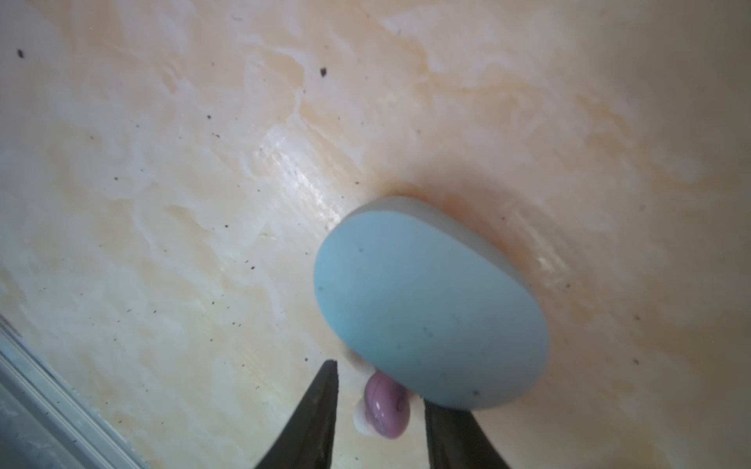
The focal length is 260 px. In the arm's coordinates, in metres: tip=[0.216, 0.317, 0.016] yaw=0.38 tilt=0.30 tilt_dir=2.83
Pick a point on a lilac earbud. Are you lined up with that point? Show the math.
Lilac earbud: pixel (384, 409)
Spot straight below the gripper: (379, 375)
Offset right in the picture ≈ 0.003 m
Offset up in the picture ≈ -0.006 m
Picture right, in the arm's axes = (cos(yaw), sin(yaw)) = (cos(0.38), sin(0.38)) = (0.929, 0.371)
Picture up, in the arm's axes = (-sin(yaw), cos(yaw)) = (-0.371, 0.929)
Move = offset right × picture right + offset up × picture up = 0.003 × (0.929, 0.371) + (-0.006) × (-0.371, 0.929) = (0.005, -0.004) m
Target = tip + move = (0.216, 0.317) + (0.005, -0.004) = (0.221, 0.313) m
Length of the move = √(0.005² + (-0.004)²) = 0.006 m
Lined up (within 0.02 m)? 0.006 < 0.02, so yes
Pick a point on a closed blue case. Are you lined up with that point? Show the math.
Closed blue case: pixel (430, 305)
Spot straight below the gripper: (379, 375)
Offset right in the picture ≈ 0.017 m
Offset up in the picture ≈ 0.042 m
Picture right, in the arm's axes = (cos(yaw), sin(yaw)) = (cos(0.38), sin(0.38)) = (0.929, 0.371)
Picture up, in the arm's axes = (-sin(yaw), cos(yaw)) = (-0.371, 0.929)
Move = offset right × picture right + offset up × picture up = 0.017 × (0.929, 0.371) + 0.042 × (-0.371, 0.929) = (0.000, 0.045) m
Target = tip + move = (0.216, 0.317) + (0.000, 0.045) = (0.216, 0.362) m
Length of the move = √(0.000² + 0.045²) = 0.045 m
Lined up (within 0.02 m)? 0.045 ≥ 0.02, so no
